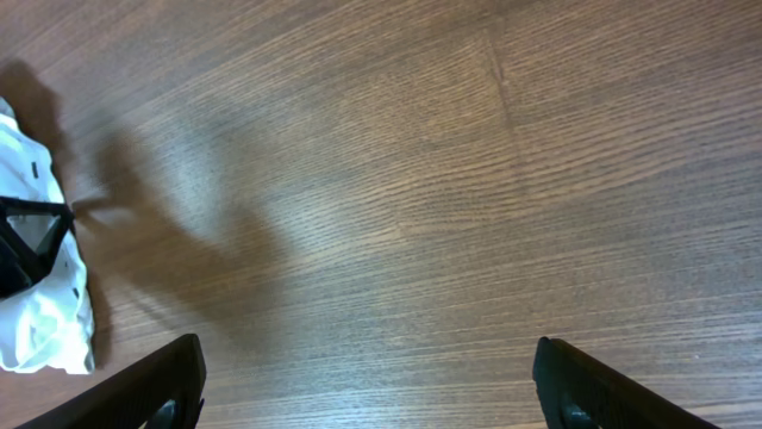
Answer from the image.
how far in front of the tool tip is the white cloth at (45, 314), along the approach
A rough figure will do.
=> The forward distance from the fingertips along the gripper's pointing direction to the white cloth is 6in.
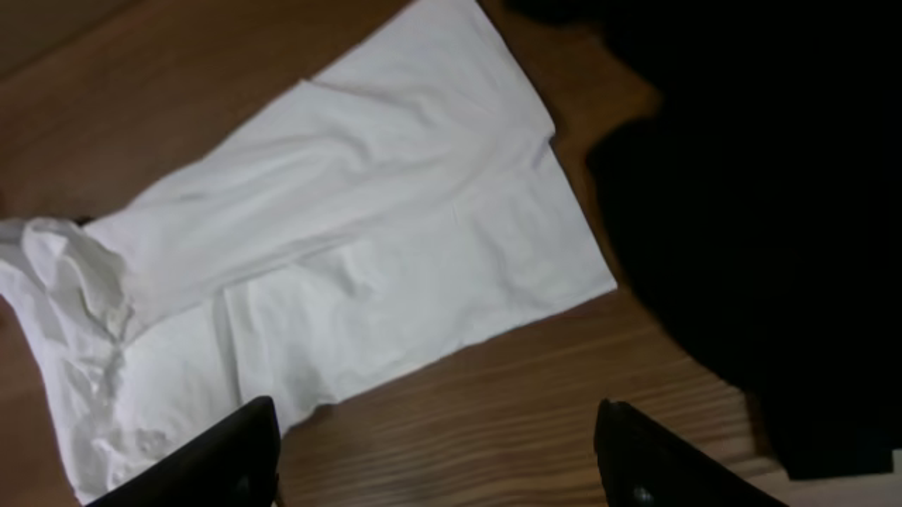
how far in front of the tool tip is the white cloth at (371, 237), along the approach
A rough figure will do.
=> The forward distance from the fingertips along the gripper's pointing direction to the white cloth is 14in.
